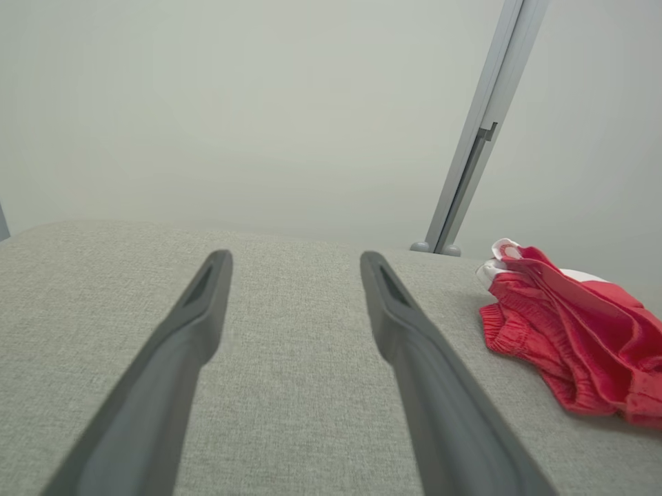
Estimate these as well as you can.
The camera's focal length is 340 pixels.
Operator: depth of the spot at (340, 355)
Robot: Somewhere near 25.8 centimetres.
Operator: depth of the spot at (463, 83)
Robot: Somewhere near 60.3 centimetres.
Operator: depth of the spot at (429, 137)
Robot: Somewhere near 64.9 centimetres.
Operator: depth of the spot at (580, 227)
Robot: Somewhere near 75.0 centimetres.
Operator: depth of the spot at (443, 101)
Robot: Somewhere near 61.7 centimetres.
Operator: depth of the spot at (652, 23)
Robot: Somewhere near 55.7 centimetres.
